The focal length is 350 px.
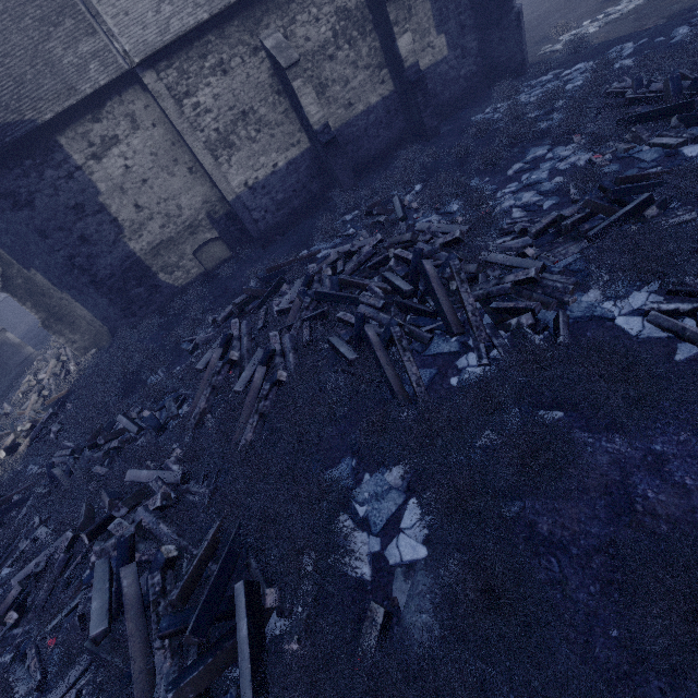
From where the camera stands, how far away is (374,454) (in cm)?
496

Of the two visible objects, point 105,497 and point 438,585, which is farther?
point 105,497

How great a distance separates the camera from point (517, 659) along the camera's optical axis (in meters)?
2.82

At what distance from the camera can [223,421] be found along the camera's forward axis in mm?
6488

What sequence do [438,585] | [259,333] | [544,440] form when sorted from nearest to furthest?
[438,585] < [544,440] < [259,333]

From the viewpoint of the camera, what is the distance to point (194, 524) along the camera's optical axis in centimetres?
541

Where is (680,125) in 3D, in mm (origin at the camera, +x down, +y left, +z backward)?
(-4396, -6524, -6879)

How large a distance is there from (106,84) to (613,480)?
54.7 ft

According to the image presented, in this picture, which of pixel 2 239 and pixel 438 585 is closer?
pixel 438 585

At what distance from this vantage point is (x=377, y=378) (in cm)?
585

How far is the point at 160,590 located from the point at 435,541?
140 inches

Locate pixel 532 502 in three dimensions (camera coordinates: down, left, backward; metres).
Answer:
(1.66, -1.99, -3.77)

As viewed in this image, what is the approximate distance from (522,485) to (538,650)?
137cm

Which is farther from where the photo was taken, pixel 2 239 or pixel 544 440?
pixel 2 239

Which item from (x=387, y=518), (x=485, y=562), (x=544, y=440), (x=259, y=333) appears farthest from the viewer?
(x=259, y=333)

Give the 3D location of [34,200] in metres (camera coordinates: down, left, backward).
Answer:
(-5.09, 10.76, -11.94)

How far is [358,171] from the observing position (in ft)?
50.3

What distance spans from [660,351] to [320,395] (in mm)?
4577

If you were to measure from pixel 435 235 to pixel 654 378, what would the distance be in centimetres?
535

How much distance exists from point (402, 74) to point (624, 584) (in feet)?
54.7

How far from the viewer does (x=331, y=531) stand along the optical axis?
4.44m

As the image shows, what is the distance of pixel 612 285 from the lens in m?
5.09

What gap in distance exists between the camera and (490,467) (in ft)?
13.0
